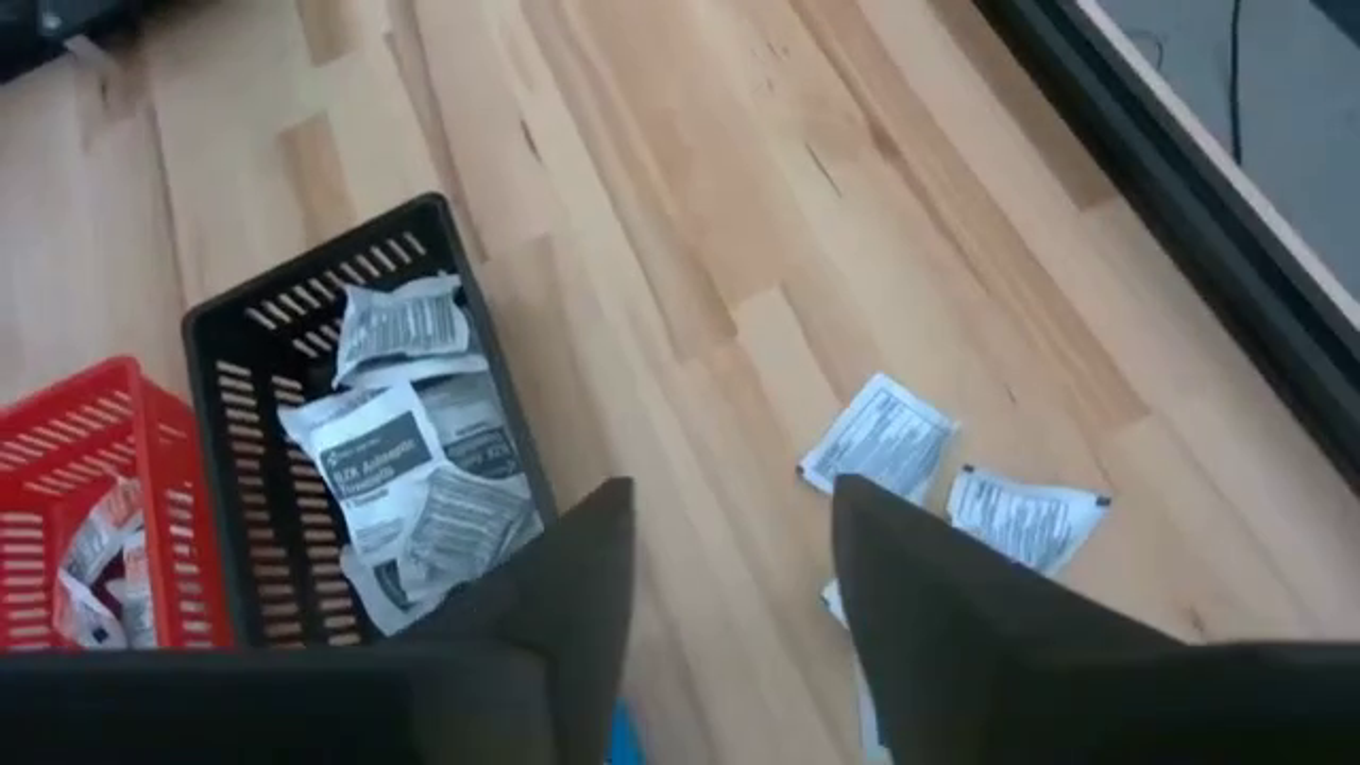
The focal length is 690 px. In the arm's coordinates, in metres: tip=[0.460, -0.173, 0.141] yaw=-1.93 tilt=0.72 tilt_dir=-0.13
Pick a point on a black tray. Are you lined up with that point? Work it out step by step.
Black tray: at (351, 487)
Spot straight below the gripper: (786, 571)
Error right in the image ≈ -0.149 m
Error up in the image ≈ 0.026 m
Image right, in the arm's axes = (cos(yaw), sin(yaw)) = (cos(-1.93), sin(-1.93)) = (-0.352, -0.936)
Image up, in the arm's axes = (-sin(yaw), cos(yaw)) = (0.936, -0.352)
Move = error right · image right + error up · image up = -0.149 · (-0.352, -0.936) + 0.026 · (0.936, -0.352) = (0.077, 0.130) m
Target = tip + move = (0.460, -0.173) + (0.077, 0.130) = (0.537, -0.043) m
Length of the move = √(0.077² + 0.130²) = 0.151 m
Lined up (within 0.02 m)? 0.151 ≥ 0.02, so no
